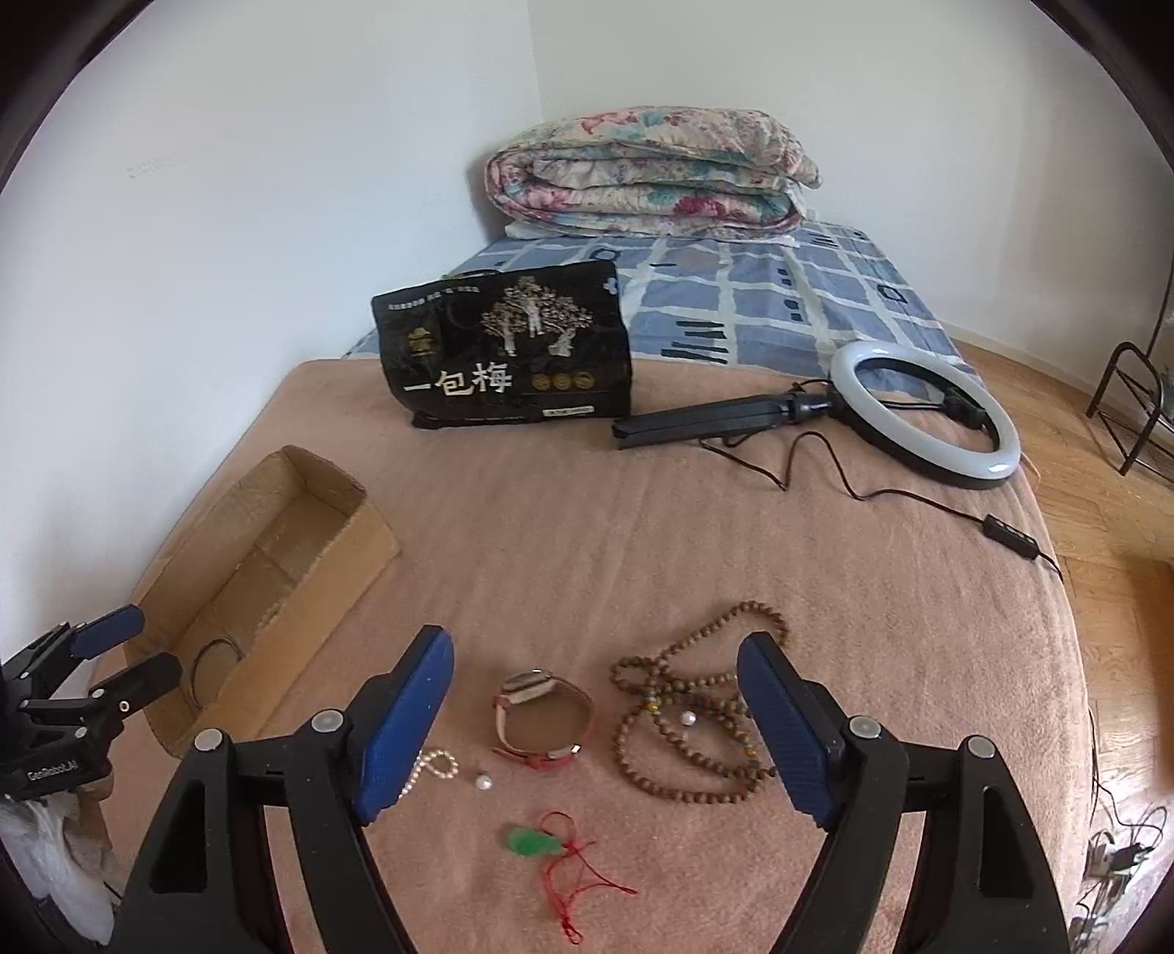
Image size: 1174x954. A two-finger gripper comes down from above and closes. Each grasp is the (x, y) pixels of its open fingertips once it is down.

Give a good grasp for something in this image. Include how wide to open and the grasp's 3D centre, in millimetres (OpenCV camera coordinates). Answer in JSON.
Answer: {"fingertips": [[483, 765], [597, 682]], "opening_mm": 85, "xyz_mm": [-29, 124, 239]}

